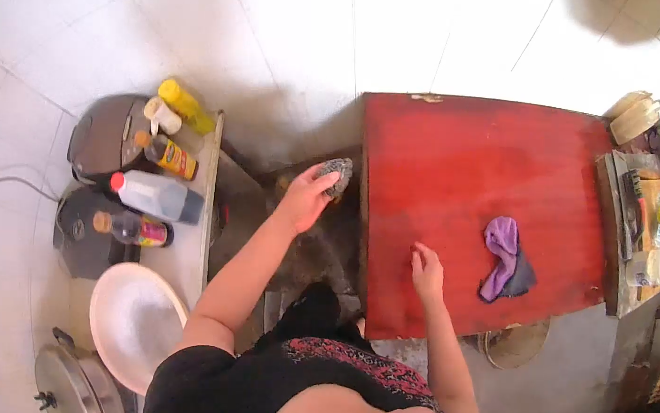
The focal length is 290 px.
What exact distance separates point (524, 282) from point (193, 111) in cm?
94.1

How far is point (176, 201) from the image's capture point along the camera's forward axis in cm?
60.2

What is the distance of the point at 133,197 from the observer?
0.532m

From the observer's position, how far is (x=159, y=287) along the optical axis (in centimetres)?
64.8

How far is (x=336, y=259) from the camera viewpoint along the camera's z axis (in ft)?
4.576

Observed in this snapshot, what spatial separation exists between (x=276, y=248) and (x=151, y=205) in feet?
1.058

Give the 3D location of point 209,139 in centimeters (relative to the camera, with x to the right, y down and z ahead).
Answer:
(-34.4, -19.2, 76.3)

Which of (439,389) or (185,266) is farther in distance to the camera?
(185,266)

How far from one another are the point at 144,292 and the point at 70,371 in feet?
1.073

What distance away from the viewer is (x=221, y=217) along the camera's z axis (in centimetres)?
112.5

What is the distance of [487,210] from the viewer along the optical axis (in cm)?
62.6

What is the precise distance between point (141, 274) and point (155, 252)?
9.3cm

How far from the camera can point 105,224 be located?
17.94 inches

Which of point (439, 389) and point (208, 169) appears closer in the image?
point (439, 389)

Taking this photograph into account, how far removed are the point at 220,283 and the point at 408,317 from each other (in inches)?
18.93

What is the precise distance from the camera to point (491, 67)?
0.569 meters

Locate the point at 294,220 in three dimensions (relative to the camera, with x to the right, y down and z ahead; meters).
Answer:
(-0.052, 0.020, 0.426)

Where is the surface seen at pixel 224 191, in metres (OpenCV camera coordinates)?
(-0.404, -0.056, 1.063)

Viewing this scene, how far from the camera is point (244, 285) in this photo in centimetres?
39.5

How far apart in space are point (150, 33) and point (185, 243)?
1.821ft
